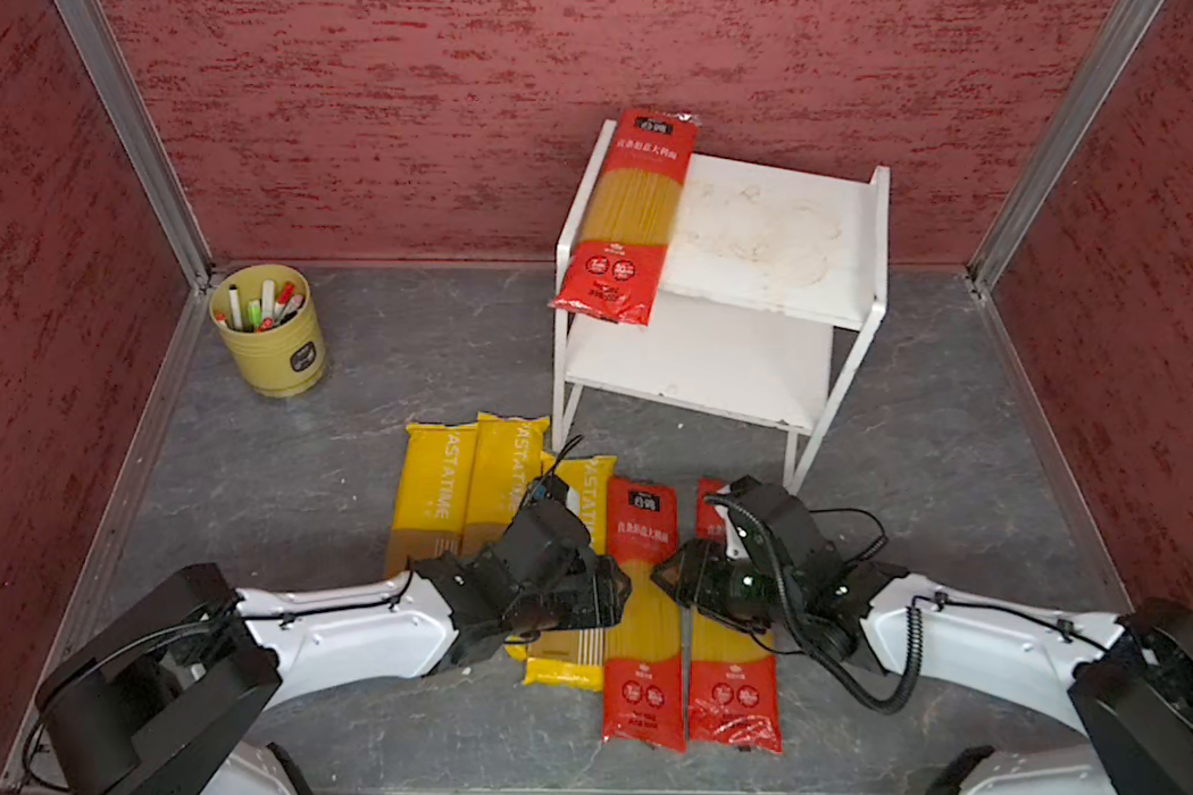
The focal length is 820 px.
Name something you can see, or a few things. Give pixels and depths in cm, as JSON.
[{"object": "white two-tier shelf", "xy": [773, 294], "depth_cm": 75.8}, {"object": "yellow pen holder cup", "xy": [265, 314], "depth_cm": 103.0}]
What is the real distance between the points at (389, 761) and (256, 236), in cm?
76.3
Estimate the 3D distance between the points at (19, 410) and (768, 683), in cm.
82.4
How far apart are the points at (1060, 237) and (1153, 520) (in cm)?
38.3
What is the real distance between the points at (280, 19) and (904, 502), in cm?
93.7
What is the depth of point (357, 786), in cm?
79.1
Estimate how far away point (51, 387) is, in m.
0.915
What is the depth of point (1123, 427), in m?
0.977
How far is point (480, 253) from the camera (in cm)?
125.8
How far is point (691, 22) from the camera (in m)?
0.953
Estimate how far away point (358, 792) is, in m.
0.794
